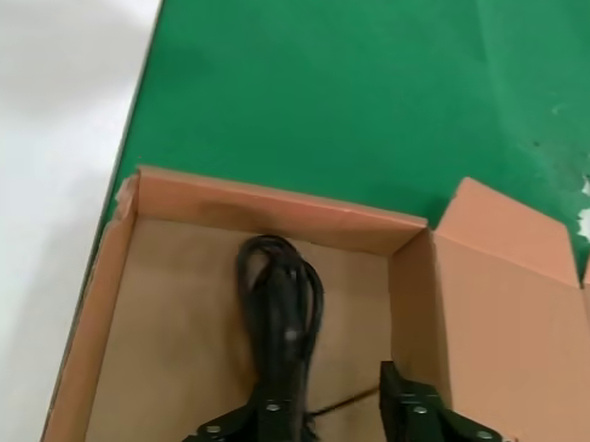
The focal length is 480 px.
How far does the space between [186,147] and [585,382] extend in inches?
12.78

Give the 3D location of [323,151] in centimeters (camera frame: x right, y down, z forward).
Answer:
(2.1, -5.2, 34.9)

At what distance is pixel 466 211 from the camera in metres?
0.308

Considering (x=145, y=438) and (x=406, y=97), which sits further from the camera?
(x=406, y=97)

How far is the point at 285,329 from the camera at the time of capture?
0.260 m

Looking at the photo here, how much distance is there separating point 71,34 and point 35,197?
12.3cm

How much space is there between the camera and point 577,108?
46.1 centimetres

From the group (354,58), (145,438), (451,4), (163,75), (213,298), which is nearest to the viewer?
(145,438)

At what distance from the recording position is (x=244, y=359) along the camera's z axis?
0.279 m

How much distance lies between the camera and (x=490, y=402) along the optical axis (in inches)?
10.46

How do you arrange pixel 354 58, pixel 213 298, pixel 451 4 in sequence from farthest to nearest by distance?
pixel 451 4 > pixel 354 58 > pixel 213 298

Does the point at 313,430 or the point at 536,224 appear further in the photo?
the point at 536,224

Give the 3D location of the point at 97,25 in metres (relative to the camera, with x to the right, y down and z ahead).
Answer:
(-0.138, -0.136, 0.329)

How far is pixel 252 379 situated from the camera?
276 mm

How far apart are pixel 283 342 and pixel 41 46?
24.5 centimetres

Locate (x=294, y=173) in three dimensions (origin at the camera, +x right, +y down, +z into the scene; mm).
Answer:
(0, -34, 335)

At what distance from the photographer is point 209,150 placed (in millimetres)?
322

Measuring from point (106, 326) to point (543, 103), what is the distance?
429 mm

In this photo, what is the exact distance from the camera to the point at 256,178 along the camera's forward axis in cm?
32.5

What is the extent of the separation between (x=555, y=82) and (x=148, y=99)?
0.400 m

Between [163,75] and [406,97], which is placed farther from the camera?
[406,97]

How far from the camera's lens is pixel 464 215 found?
306mm

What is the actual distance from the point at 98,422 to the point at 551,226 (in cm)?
33.5
